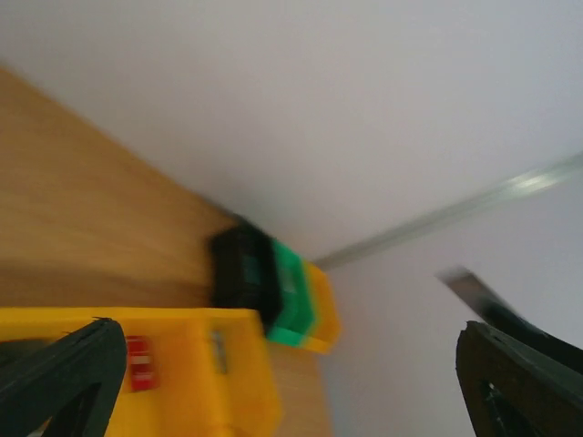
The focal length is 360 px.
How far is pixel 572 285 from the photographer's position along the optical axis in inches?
27.11

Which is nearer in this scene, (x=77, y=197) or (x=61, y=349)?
(x=61, y=349)

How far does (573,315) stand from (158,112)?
0.811 metres

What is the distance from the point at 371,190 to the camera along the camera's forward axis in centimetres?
72.9

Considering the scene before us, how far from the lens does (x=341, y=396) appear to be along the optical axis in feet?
2.620

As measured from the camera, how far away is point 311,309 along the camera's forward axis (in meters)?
0.717

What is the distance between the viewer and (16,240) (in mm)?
333

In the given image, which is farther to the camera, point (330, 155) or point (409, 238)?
point (409, 238)

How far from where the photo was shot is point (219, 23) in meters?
0.404

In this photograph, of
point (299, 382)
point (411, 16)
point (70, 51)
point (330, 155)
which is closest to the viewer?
point (70, 51)

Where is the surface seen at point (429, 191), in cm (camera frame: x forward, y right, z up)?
(76.9, 30.5, 5.3)

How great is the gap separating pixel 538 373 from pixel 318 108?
1.648ft

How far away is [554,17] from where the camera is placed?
1.543ft

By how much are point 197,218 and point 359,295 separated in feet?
1.530

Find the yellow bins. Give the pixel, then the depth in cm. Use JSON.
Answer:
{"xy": [183, 401], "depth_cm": 37.3}

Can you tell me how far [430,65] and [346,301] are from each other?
0.582 metres

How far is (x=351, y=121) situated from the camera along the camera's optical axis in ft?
1.844

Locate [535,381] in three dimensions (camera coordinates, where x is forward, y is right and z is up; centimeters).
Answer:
(6.5, 4.6, -3.1)
